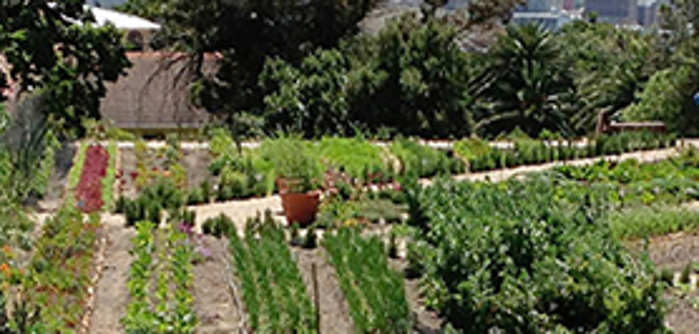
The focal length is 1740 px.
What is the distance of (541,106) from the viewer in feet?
119

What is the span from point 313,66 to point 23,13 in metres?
6.09

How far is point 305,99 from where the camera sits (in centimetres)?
3530

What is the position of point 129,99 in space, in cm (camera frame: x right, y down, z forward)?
(-685, -211, 5503)

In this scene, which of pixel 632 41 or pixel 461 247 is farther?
pixel 632 41

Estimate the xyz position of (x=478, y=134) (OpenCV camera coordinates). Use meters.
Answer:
(2.60, -0.66, 34.94)

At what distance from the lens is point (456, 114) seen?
3511cm

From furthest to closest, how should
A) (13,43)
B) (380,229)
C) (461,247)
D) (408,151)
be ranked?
(13,43), (408,151), (380,229), (461,247)

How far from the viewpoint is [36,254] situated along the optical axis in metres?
20.8

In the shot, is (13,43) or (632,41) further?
(632,41)

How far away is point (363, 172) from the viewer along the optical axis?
27.0 metres

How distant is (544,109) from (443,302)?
17.4 m

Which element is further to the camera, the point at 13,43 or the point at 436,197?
the point at 13,43

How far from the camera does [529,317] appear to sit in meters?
18.8

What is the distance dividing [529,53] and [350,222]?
1392cm

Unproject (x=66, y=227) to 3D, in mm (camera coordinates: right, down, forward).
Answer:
(-3584, 771, 22335)

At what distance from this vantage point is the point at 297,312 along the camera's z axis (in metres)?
18.7

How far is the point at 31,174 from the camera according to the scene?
2559 centimetres

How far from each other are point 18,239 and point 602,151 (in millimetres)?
12041

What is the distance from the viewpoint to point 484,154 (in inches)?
1164

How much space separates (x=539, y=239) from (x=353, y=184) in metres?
6.89

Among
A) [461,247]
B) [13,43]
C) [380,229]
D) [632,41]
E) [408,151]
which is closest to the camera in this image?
[461,247]

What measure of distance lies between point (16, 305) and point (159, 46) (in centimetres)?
2589
